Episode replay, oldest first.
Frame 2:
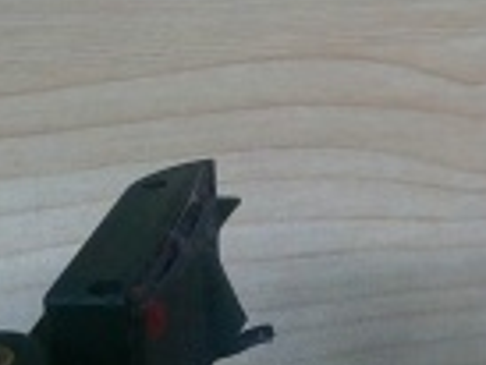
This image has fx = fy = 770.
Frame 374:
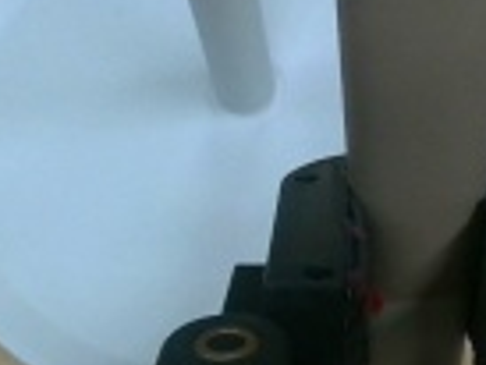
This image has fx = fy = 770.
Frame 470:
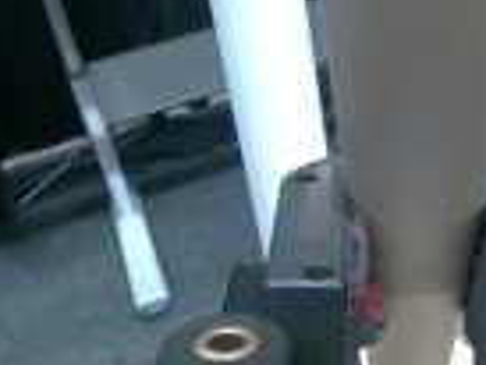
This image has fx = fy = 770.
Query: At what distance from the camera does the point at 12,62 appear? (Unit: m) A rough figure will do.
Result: ~2.13 meters.
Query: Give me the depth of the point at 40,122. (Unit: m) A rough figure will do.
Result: ~2.22 meters.
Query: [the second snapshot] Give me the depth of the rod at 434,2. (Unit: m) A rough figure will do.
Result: ~0.07 meters.
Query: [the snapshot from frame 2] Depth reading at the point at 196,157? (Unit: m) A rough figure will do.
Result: ~0.16 meters.
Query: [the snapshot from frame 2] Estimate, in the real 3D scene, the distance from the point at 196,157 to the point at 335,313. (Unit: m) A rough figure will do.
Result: ~0.04 meters.
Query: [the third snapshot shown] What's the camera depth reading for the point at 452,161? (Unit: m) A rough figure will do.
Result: ~0.08 meters.
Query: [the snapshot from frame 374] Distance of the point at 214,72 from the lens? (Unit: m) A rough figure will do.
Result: ~0.23 meters.
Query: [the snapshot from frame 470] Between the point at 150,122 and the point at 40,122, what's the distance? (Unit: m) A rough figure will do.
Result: ~0.31 meters.
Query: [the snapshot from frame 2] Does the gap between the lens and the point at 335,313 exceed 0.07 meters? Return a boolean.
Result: True
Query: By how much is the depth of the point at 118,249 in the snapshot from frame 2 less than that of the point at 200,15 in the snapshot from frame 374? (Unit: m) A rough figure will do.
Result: 0.13 meters.
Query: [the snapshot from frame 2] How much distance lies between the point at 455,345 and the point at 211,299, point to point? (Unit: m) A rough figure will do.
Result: ~0.06 meters.
